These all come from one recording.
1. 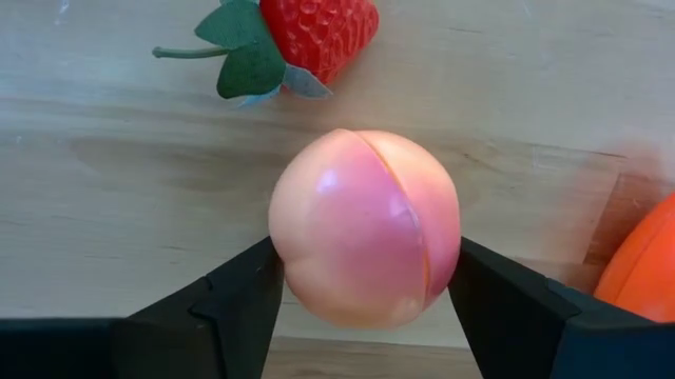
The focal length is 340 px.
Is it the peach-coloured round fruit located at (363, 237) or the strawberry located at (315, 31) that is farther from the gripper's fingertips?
strawberry
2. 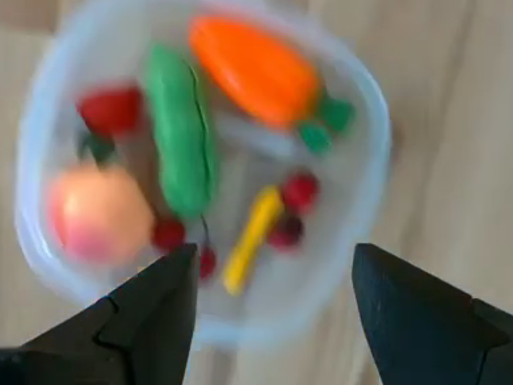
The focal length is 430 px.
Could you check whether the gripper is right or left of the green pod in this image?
right
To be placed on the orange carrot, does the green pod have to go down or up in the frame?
up
